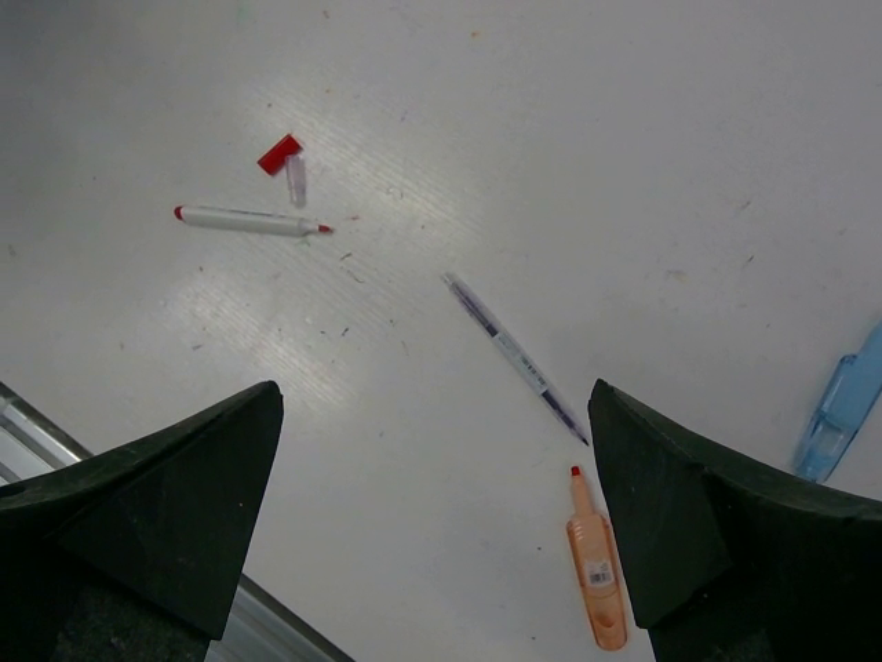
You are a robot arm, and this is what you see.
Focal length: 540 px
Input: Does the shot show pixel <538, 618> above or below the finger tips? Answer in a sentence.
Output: Pixel <538, 618> appears below the finger tips in the shot.
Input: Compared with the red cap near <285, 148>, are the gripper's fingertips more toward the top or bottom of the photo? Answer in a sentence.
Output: The gripper's fingertips are nearer the bottom of the photo than the red cap near <285, 148>.
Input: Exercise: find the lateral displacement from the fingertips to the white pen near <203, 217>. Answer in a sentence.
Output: My estimate is 172 millimetres to the left.
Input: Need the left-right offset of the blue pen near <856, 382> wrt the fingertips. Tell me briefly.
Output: 254 millimetres to the right, approximately.
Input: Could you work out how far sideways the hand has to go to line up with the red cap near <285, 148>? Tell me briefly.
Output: 113 millimetres to the left, roughly.
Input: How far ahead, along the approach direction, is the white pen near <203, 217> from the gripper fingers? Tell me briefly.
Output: About 222 millimetres, forward only.
